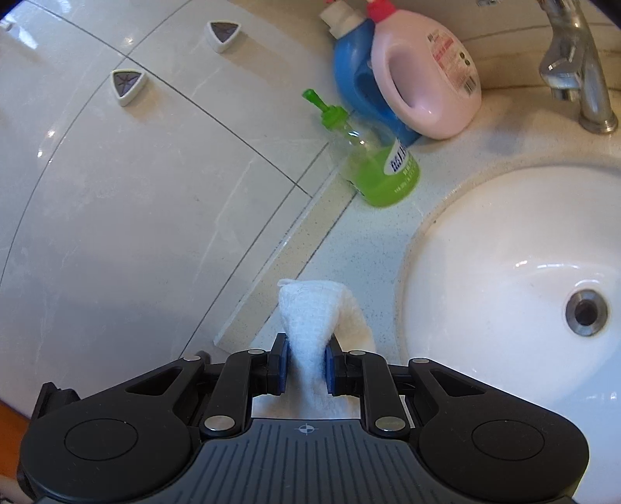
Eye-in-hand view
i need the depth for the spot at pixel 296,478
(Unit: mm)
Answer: 43 mm
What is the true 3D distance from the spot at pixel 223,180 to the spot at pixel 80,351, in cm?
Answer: 32.4 cm
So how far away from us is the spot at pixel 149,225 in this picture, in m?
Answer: 0.323 m
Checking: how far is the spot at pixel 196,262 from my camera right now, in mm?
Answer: 363 mm
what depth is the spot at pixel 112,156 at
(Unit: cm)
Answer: 27.6 cm
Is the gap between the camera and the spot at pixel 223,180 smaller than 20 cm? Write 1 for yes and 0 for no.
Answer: 0
